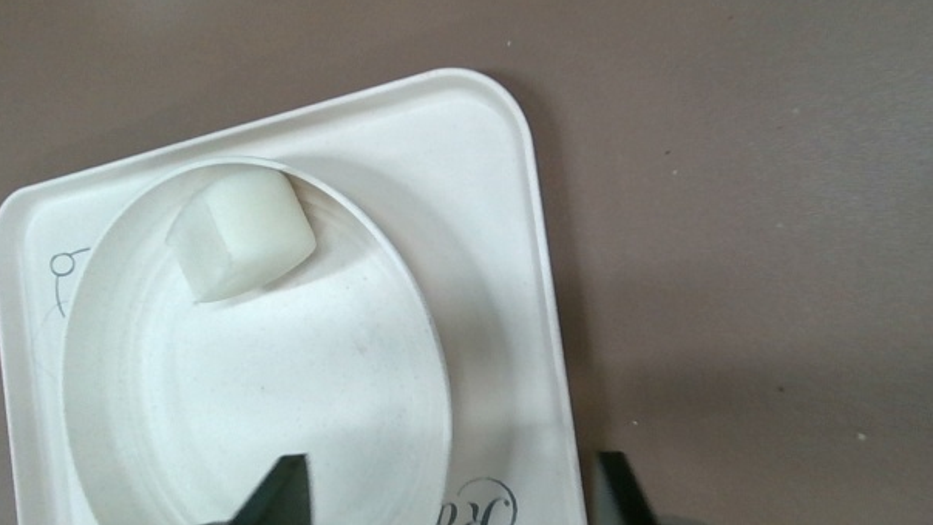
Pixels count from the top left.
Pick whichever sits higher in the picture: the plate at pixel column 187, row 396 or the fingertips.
The plate at pixel column 187, row 396.
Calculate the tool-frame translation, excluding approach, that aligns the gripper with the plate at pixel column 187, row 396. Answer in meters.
0.132 m left / 0.020 m down.
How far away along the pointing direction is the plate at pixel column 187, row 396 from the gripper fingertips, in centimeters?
11.7 cm.
